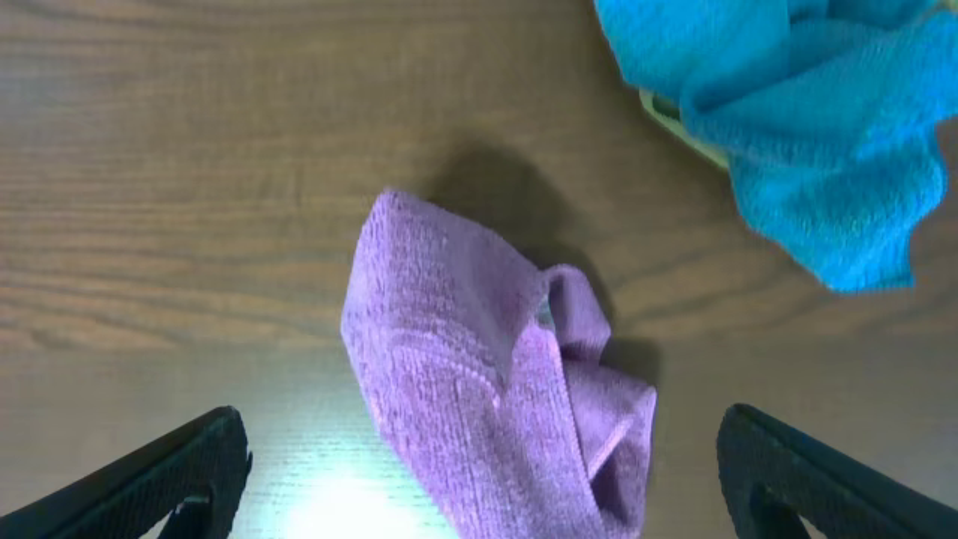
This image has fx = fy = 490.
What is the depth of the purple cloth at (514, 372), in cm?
23.8
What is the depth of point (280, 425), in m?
0.28
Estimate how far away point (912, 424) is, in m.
0.25
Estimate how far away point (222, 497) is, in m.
0.09
